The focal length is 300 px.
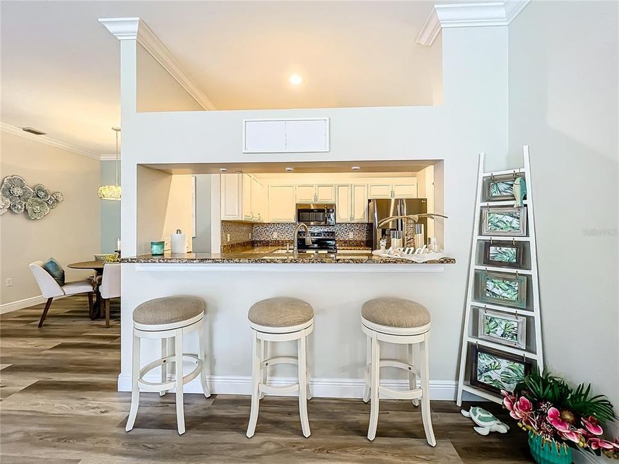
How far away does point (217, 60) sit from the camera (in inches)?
103

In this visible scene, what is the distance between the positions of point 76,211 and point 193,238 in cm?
279

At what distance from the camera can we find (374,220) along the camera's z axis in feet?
16.2

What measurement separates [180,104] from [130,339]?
2.19 m

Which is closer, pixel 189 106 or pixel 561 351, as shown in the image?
pixel 561 351

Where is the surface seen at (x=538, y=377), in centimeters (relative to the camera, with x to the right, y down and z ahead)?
(131, 83, 170)

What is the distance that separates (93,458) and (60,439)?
35 centimetres

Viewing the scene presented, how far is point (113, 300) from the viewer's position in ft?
16.8

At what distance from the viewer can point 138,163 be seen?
2254 millimetres

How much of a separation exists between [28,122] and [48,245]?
6.45 ft

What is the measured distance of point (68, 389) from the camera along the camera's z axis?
2.35 meters

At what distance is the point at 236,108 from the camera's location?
3.60m

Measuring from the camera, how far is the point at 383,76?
9.50 feet

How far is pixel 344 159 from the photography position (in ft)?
7.19

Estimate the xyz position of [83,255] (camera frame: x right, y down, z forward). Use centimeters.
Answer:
(-425, 44, 559)

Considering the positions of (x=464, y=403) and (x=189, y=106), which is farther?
(x=189, y=106)

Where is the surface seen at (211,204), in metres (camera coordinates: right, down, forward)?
(-1.29, -0.36, 3.94)

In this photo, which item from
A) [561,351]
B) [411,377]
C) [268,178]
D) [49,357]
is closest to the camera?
[561,351]

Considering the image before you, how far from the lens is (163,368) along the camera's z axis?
225cm

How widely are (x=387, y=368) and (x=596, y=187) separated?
1.68 metres

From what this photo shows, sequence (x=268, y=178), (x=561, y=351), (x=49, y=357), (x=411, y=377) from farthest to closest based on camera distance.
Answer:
(x=268, y=178), (x=49, y=357), (x=411, y=377), (x=561, y=351)

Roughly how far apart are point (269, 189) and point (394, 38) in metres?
3.42
